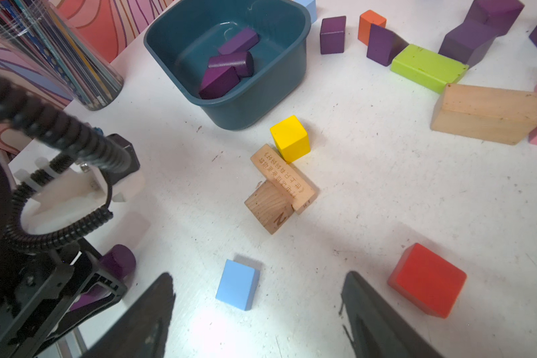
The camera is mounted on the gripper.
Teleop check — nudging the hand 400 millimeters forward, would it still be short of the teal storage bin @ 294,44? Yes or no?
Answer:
no
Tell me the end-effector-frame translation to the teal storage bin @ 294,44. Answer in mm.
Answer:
right by 36 millimeters, then up by 82 millimeters, then forward by 194 millimeters
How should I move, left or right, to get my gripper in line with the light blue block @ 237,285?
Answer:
left
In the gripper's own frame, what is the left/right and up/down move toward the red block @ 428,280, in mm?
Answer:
right by 110 millimeters, then down by 43 millimeters
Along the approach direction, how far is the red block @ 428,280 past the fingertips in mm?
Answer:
around 35 millimeters
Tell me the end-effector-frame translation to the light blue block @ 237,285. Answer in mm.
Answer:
left by 18 millimeters, then down by 89 millimeters, then forward by 64 millimeters
